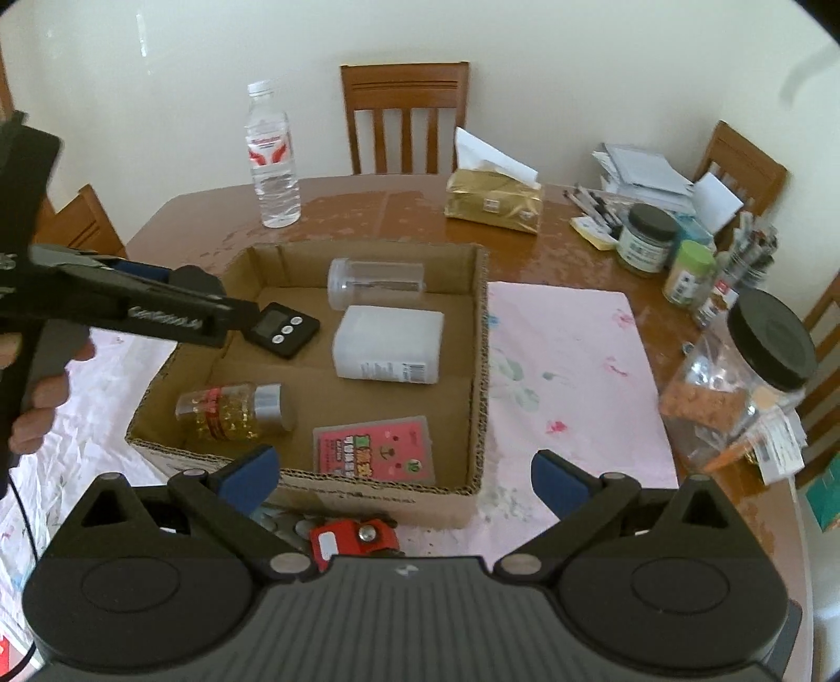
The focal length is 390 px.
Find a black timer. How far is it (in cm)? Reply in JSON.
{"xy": [283, 328], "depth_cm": 36.3}
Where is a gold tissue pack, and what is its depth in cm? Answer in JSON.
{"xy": [494, 201], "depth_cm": 48.1}
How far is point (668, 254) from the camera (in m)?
0.413
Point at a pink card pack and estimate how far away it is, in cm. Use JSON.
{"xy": [375, 454], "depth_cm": 27.6}
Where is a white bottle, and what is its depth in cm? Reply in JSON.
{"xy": [388, 343], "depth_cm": 30.2}
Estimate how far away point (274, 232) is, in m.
0.527
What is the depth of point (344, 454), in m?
0.277
